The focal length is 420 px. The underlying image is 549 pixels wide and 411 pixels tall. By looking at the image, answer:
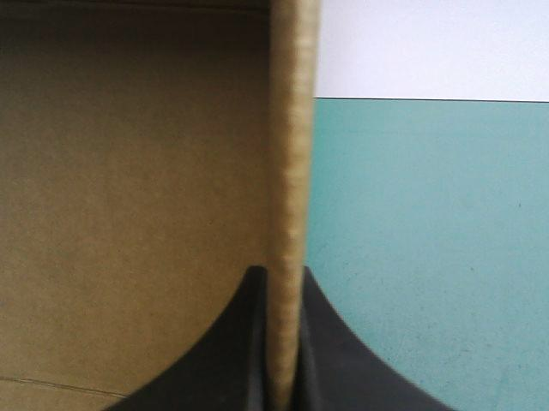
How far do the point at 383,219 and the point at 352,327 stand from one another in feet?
0.399

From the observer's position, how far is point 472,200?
45.6 cm

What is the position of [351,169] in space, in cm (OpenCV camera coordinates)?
(9.3, -2.0, 50.6)

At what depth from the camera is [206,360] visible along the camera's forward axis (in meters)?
0.074

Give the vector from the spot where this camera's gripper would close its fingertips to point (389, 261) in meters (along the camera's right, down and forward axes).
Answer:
(0.118, 0.046, 0.313)

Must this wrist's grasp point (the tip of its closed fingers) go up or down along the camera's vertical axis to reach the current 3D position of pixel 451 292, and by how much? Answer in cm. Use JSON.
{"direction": "down", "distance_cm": 7.0}

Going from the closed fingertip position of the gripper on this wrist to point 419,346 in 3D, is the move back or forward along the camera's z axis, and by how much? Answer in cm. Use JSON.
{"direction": "forward", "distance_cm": 26.5}

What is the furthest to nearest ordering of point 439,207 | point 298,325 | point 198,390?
point 439,207 → point 298,325 → point 198,390

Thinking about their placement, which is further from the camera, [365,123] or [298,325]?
[365,123]

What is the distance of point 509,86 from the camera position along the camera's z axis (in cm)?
51.8

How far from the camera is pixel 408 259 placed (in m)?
0.433

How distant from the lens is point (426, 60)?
529mm

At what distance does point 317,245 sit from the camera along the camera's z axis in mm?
459

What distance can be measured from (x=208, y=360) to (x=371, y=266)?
38.3 cm

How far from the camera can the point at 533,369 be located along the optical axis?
1.188 ft

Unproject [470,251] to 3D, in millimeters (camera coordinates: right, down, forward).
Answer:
(197, 66, 427)

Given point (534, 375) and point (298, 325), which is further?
point (534, 375)

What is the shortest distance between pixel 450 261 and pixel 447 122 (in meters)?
0.181

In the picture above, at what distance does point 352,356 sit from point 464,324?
367 mm

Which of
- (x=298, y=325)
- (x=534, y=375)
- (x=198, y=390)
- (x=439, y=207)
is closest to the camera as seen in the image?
(x=198, y=390)

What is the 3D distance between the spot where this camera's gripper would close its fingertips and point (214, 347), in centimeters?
4.6

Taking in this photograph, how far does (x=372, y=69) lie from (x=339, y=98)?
0.181 feet

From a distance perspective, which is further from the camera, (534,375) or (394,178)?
(394,178)

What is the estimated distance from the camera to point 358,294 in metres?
0.423

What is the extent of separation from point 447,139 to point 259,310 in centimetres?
46.8

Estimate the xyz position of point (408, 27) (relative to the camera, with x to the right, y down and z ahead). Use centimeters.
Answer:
(16.3, -19.1, 51.6)

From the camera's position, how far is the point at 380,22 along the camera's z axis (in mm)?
520
